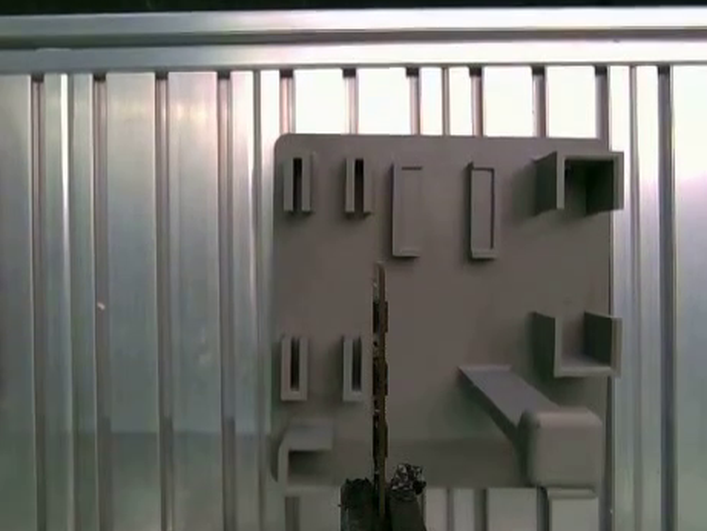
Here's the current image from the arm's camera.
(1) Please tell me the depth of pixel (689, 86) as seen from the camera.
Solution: 38.2 cm
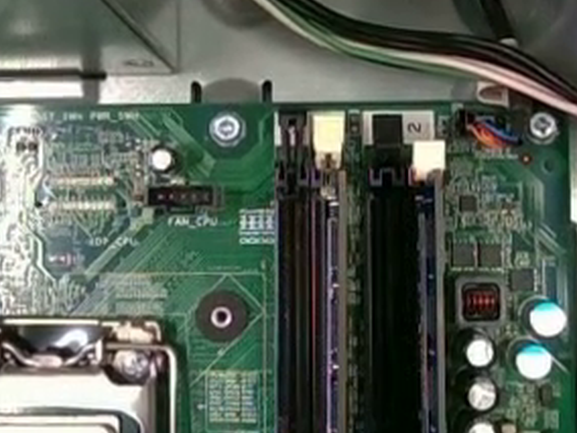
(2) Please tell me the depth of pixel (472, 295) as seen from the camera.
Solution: 17.9 cm
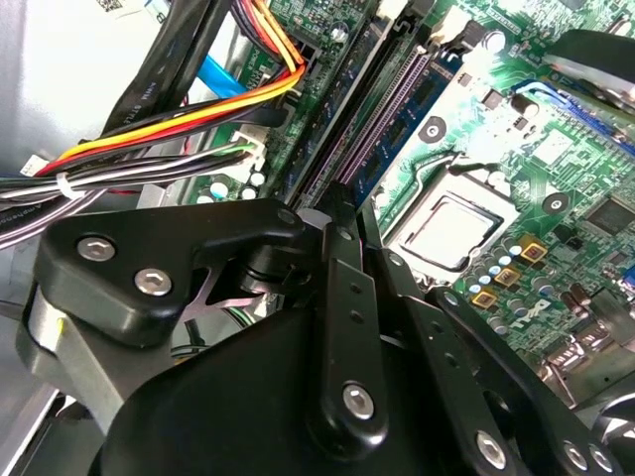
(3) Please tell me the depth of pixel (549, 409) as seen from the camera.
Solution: 9.2 cm
